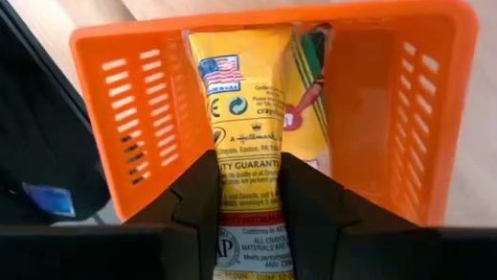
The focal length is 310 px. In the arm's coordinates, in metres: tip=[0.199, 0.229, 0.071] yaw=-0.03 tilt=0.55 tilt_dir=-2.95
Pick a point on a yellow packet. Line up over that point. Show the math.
Yellow packet: pixel (247, 141)
Where the gripper would land: (302, 93)
Offset right in the picture ≈ 0.006 m (as if seen from straight overhead; perspective puts the point's pixel left of the landing spot)
Offset up in the picture ≈ 0.018 m (as if seen from straight overhead; perspective puts the point's pixel below the landing spot)
Picture right, in the arm's axes = (cos(yaw), sin(yaw)) = (cos(-0.03), sin(-0.03)) = (1.000, -0.030)
Picture up, in the arm's axes = (-sin(yaw), cos(yaw)) = (0.030, 1.000)
Move = offset right × picture right + offset up × picture up = 0.006 × (1.000, -0.030) + 0.018 × (0.030, 1.000) = (0.007, 0.018) m
New position = tip + move = (0.199, 0.229) + (0.007, 0.018) = (0.206, 0.247) m
Length of the move = √(0.007² + 0.018²) = 0.019 m
Lined up before moving (within 0.02 m)? 0.019 < 0.02, so yes
